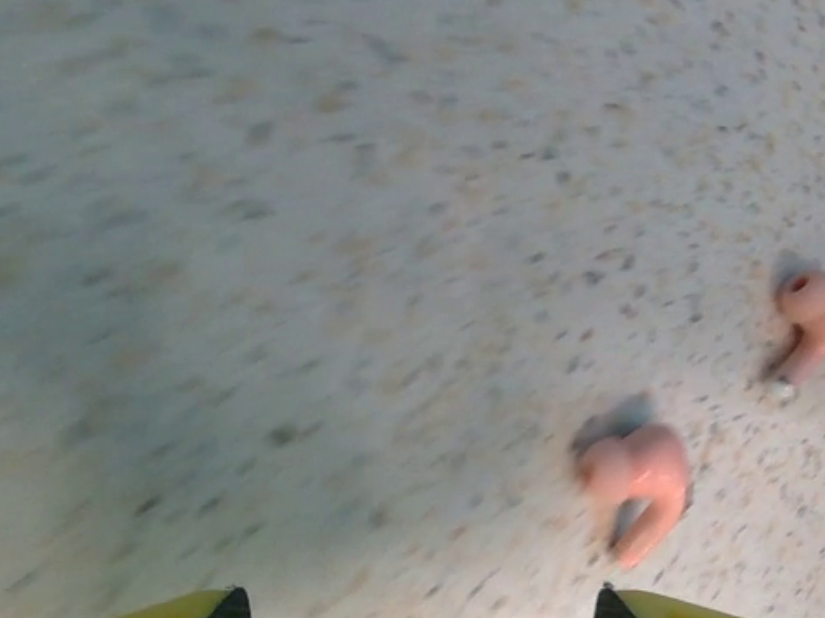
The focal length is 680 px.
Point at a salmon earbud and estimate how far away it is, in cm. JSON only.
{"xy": [639, 466], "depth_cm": 14.2}
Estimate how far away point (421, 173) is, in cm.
11.8
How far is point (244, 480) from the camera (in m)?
0.110
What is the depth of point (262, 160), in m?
0.105
